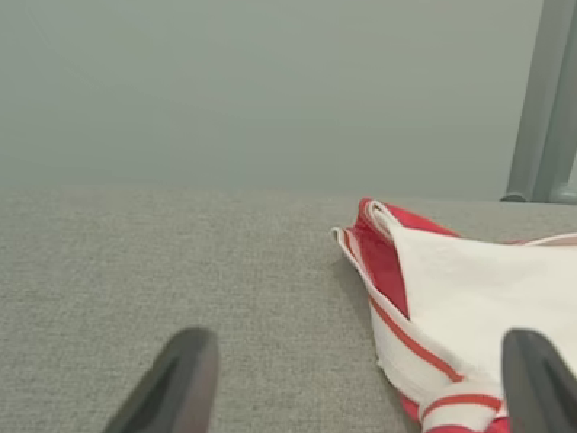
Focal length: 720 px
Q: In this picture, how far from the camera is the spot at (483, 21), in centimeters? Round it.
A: Depth: 67 cm.
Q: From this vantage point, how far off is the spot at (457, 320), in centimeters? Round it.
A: The camera is 27 cm from the spot at (457, 320).
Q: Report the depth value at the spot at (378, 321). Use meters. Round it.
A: Looks like 0.27 m.
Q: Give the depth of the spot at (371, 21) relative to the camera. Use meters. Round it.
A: Roughly 0.67 m.
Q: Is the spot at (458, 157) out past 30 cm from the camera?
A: yep
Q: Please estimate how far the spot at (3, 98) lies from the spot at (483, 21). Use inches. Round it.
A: Roughly 18 in.
